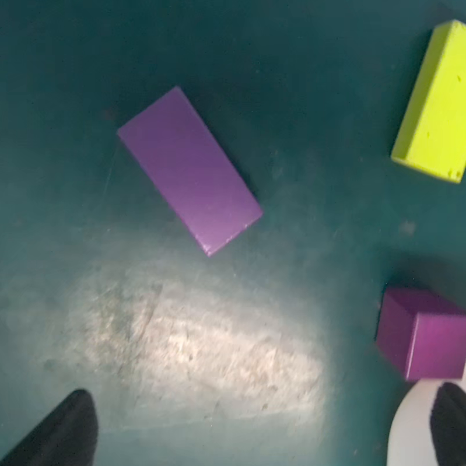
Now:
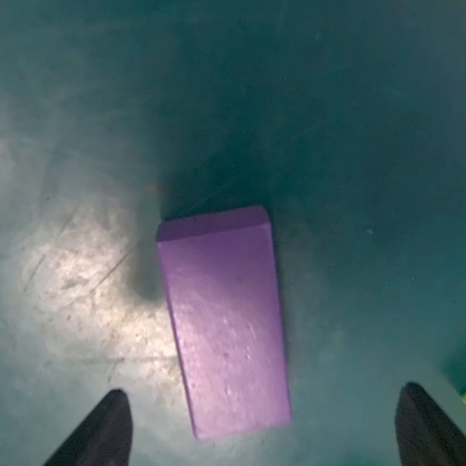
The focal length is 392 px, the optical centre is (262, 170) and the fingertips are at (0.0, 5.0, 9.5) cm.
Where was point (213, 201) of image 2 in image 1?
[146, 99]
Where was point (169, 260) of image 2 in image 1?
[130, 141]
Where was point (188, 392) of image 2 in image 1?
[190, 229]
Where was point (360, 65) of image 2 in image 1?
out of view
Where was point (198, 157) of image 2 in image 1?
[124, 78]
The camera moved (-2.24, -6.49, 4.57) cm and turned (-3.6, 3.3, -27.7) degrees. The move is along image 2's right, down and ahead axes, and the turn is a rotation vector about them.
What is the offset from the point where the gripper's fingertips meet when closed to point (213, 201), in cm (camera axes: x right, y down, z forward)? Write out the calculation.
Same point in image 1: (146, 99)
Lens distortion: small
Without the rotation = (146, 99) rotated by (3.6, -3.3, 27.7) degrees = (174, 20)
Parallax in y = 20 − 201 = -181 px
Pixels from centre = 20 − 170 = -150 px
Depth = (focal length × move down − pixels from centre × move ahead) ÷ parallax = (392 × (-6.49) − (-150) × 4.57) ÷ (-181) = (-2544.08 − (-685.5)) ÷ (-181) = -1858.58 ÷ (-181) = 10.3 cm
Right of the camera = (x − centre x) × depth ÷ focal length = (213 − 262) × 10.3 ÷ 392 = -1.3 cm
Down from the camera = (y − centre y) × depth ÷ focal length = (201 − 170) × 10.3 ÷ 392 = 0.8 cm
From the fingertips = (right, down, depth) − fingertips = (-1.3, 0.8, 10.3) − (0.0, 5.0, 9.5) = (-1.3, -4.2, 0.8) cm
If I closed now, would that point be between the fingertips? no
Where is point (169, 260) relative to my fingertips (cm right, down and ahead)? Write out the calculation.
Same point in image 1: (130, 141)
Lens distortion: small
Without the rotation = (130, 141) rotated by (3.6, -3.3, 27.7) degrees = (139, 51)
Parallax in y = 51 − 260 = -209 px
Pixels from centre = 51 − 170 = -119 px
Depth = (focal length × move down − pixels from centre × move ahead) ÷ parallax = (392 × (-6.49) − (-119) × 4.57) ÷ (-209) = (-2544.08 − (-543.83)) ÷ (-209) = -2000.25 ÷ (-209) = 9.6 cm
Right of the camera ≈ -2.3 cm
Down from the camera ≈ 2.0 cm
From the fingertips = (right, down, depth) − fingertips = (-2.3, 2.0, 9.6) − (0.0, 5.0, 9.5) = (-2.3, -3.0, 0.1) cm
If I closed now, would that point be between the fingertips? no
